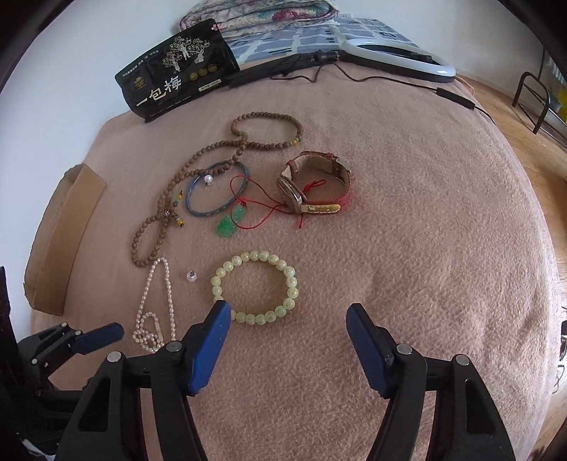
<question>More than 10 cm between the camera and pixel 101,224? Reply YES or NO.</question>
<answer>YES</answer>
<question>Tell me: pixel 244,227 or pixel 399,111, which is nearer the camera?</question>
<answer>pixel 244,227</answer>
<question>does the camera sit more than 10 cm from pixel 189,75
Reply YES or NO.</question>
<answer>YES</answer>
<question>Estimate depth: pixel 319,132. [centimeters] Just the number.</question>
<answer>20.9</answer>
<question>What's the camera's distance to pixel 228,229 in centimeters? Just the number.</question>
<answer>17.6</answer>
